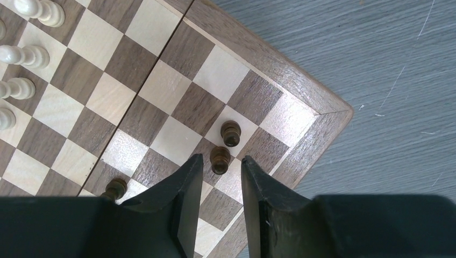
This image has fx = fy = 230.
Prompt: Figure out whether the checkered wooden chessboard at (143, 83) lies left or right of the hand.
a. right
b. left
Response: b. left

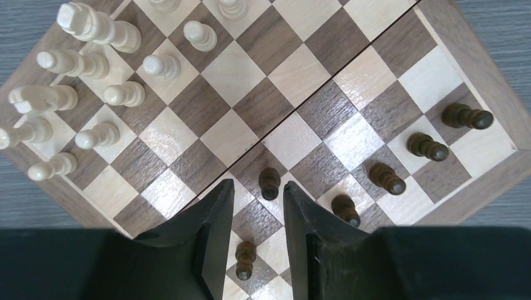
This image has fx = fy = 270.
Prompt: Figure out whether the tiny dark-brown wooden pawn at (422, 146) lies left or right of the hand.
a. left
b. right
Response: b. right

